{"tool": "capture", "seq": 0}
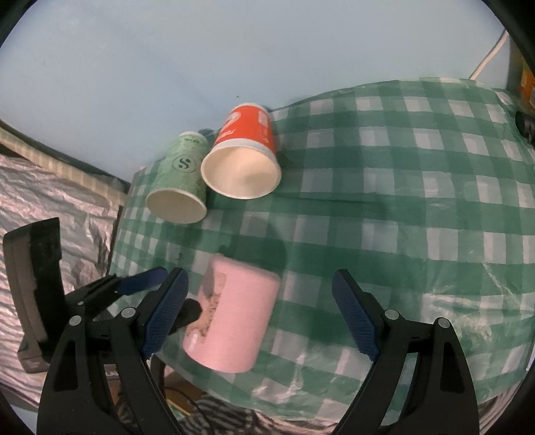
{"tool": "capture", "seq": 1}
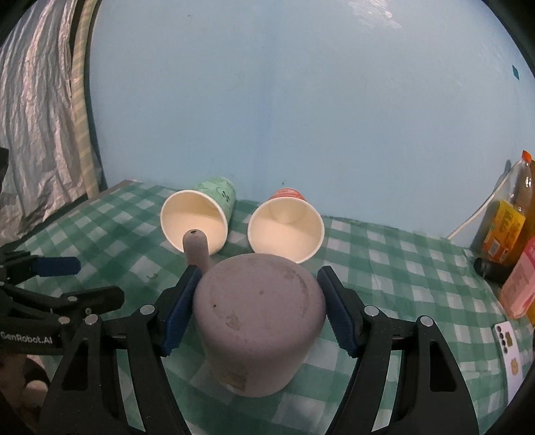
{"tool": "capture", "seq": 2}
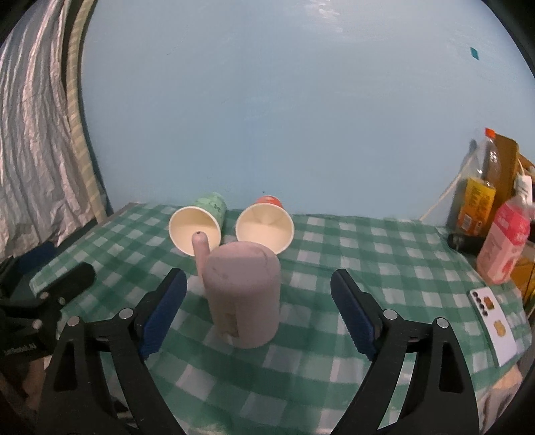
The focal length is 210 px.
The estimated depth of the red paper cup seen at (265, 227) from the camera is 36.1 centimetres.
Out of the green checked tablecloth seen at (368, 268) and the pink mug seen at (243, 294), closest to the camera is the pink mug.
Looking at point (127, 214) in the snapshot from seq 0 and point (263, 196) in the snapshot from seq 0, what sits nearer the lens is point (263, 196) in the snapshot from seq 0.
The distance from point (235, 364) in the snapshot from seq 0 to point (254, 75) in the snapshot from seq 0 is 33.2 centimetres.
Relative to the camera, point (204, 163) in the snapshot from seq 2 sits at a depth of 44.0 centimetres.
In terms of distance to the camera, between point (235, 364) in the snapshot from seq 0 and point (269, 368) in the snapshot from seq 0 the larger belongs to point (269, 368) in the snapshot from seq 0.
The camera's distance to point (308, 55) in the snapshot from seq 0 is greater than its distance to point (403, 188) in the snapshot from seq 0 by 3.0 centimetres.
